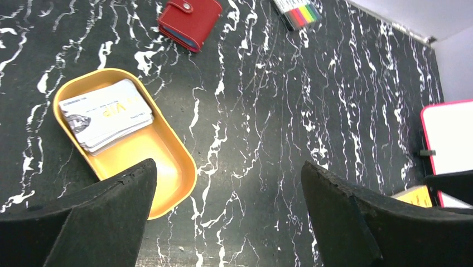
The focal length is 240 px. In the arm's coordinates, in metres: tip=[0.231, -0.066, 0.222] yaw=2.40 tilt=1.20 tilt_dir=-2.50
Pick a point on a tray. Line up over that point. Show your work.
Tray: pixel (153, 143)
Where the gripper would land: (166, 187)
Gap right in the image ≈ -0.021 m
Gap up in the image ≈ 0.058 m
Image right, in the arm's axes = (cos(yaw), sin(yaw)) = (cos(2.40), sin(2.40)) = (-0.737, 0.675)
Image up, in the arm's axes = (-sin(yaw), cos(yaw)) = (-0.675, -0.737)
Move = gap right × image right + gap up × image up = -0.021 × (-0.737, 0.675) + 0.058 × (-0.675, -0.737) = (-0.024, -0.057) m
Goal = tip + move = (0.231, -0.066) + (-0.024, -0.057) = (0.207, -0.123) m
Distance to move = √((-0.024)² + (-0.057)²) = 0.062 m
Lined up already (within 0.02 m)? 0.062 ≥ 0.02, so no
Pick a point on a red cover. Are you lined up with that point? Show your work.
Red cover: pixel (189, 16)
Where the gripper would land: (166, 187)
Gap right in the image ≈ 0.014 m
Gap up in the image ≈ 0.270 m
Image right, in the arm's axes = (cos(yaw), sin(yaw)) = (cos(2.40), sin(2.40)) = (-0.737, 0.675)
Image up, in the arm's axes = (-sin(yaw), cos(yaw)) = (-0.675, -0.737)
Move = gap right × image right + gap up × image up = 0.014 × (-0.737, 0.675) + 0.270 × (-0.675, -0.737) = (-0.193, -0.190) m
Goal = tip + move = (0.231, -0.066) + (-0.193, -0.190) = (0.038, -0.256) m
Distance to move = √((-0.193)² + (-0.190)²) = 0.271 m
Lined up (within 0.02 m)? 0.271 ≥ 0.02, so no
